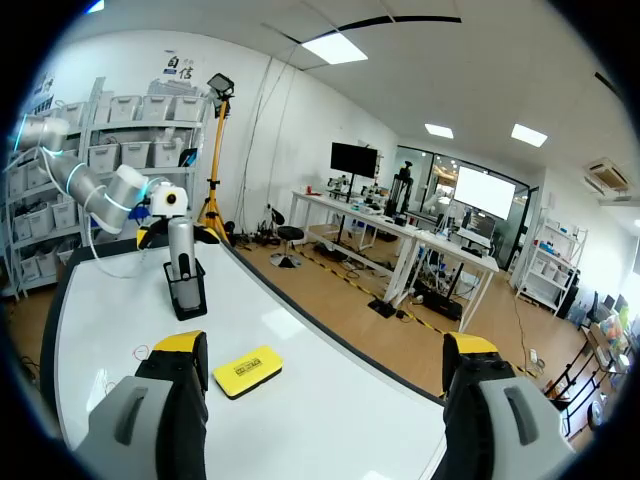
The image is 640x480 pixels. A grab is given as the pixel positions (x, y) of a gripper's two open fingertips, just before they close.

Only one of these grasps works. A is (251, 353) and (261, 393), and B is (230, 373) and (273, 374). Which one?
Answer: A

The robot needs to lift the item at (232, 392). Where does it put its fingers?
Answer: [[237, 356], [258, 399]]

